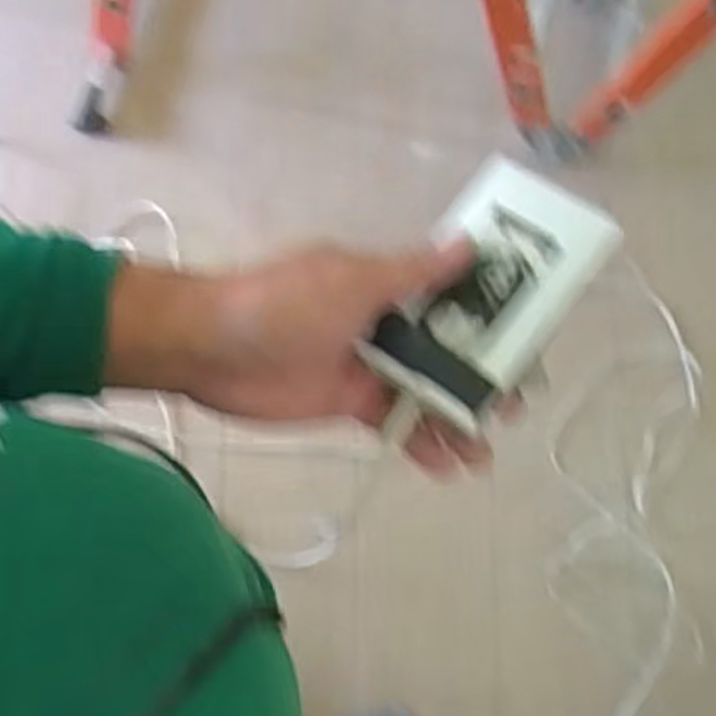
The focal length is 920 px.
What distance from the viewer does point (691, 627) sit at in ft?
4.085

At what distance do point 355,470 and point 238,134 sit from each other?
2.051ft

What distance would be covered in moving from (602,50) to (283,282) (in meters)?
1.195

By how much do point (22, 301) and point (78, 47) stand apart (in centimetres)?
123.2

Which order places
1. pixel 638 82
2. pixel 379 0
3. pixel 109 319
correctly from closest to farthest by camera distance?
pixel 109 319 < pixel 638 82 < pixel 379 0

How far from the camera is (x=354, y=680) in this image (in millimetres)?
1309

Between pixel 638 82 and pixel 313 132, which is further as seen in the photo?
pixel 313 132

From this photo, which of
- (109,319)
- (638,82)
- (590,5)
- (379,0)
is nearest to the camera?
(109,319)

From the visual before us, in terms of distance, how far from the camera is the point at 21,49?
5.190ft

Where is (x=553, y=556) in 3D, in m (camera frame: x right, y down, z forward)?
(0.276, 0.281, 1.279)

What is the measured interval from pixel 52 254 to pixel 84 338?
0.122 feet

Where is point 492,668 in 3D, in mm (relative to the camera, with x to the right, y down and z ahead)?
(189, 438, 1274)

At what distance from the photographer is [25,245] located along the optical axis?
15.32 inches

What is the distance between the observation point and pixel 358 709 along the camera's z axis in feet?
4.237

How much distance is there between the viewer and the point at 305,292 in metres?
0.404

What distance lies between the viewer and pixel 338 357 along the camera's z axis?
41.7 centimetres

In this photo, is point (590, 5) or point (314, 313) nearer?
point (314, 313)

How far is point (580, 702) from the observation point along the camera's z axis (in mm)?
1223

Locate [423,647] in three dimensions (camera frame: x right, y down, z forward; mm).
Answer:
(94, 418, 1305)

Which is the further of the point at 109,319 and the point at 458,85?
the point at 458,85

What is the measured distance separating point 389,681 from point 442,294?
1.011m

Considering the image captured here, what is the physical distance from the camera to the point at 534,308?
1.348 ft

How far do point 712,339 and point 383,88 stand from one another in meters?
0.668
